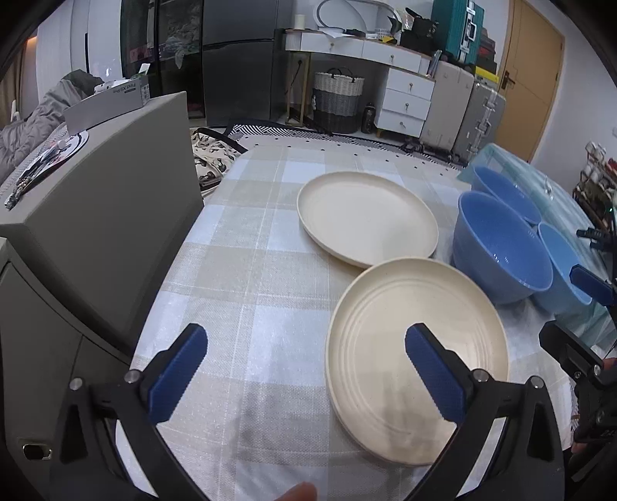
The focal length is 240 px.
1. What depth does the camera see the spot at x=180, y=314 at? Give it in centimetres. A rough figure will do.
approximately 21 centimetres
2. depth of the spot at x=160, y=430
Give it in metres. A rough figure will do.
approximately 0.13 metres
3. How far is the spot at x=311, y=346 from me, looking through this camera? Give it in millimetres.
approximately 204 millimetres
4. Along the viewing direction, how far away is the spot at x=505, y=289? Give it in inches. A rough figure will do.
approximately 7 inches
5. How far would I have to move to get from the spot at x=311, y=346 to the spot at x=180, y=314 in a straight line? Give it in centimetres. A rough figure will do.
approximately 13 centimetres
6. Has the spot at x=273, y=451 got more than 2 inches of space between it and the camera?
yep
